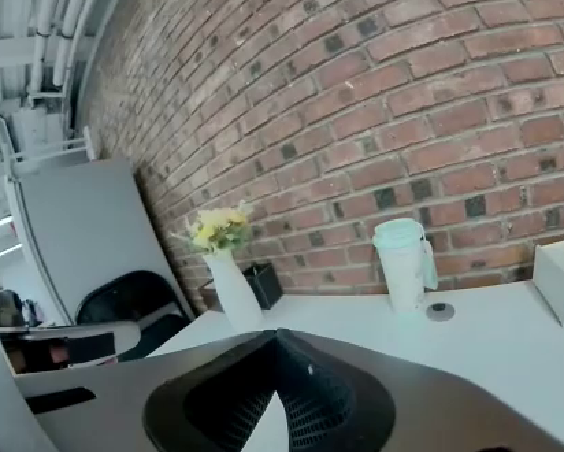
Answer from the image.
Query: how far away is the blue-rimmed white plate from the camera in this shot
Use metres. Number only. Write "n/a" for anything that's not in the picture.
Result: n/a
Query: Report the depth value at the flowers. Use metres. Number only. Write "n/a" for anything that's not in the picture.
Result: 0.476
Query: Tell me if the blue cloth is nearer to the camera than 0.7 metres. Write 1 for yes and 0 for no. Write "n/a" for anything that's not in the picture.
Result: n/a
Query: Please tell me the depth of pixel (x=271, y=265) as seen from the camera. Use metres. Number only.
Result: 0.639
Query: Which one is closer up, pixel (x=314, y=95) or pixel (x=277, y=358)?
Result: pixel (x=277, y=358)
